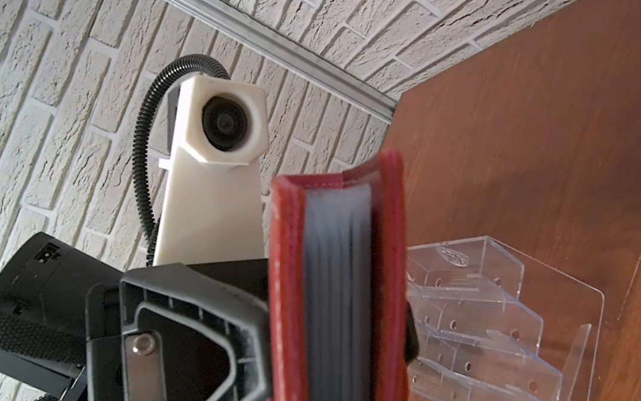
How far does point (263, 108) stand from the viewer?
17.9 centimetres

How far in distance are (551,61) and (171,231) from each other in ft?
1.30

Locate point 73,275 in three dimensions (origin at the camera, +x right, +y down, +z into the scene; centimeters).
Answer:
(-12.3, 3.6, 20.2)

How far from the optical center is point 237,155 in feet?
0.57

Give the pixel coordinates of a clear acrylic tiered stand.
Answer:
(501, 352)

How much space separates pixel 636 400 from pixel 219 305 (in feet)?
0.80

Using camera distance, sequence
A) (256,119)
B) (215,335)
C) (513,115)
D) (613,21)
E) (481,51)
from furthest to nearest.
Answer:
1. (481,51)
2. (513,115)
3. (613,21)
4. (256,119)
5. (215,335)

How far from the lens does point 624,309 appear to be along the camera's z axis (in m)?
0.24

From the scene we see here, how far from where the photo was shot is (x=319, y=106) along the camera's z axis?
2.665 ft

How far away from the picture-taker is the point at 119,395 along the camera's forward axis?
0.14 metres

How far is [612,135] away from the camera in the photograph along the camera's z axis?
0.979ft

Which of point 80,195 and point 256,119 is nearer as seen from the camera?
point 256,119

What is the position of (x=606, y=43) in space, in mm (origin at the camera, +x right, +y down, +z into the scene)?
(239, -121, 339)

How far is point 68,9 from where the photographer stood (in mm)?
696

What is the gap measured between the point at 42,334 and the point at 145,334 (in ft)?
0.30

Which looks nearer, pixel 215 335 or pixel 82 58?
pixel 215 335

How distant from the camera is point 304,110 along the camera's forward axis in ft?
2.64

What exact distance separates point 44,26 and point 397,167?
0.81m
